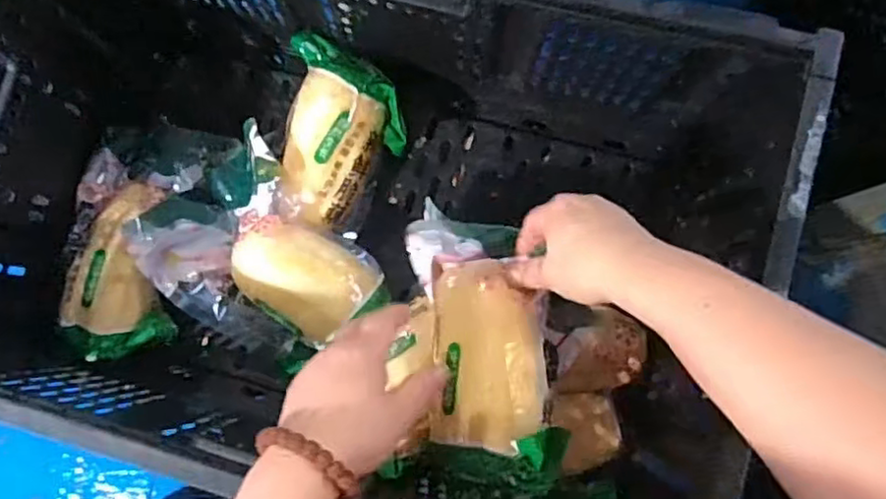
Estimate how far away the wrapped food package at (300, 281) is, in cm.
59.4
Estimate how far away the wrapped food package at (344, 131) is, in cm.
62.0
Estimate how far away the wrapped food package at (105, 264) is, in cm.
62.6
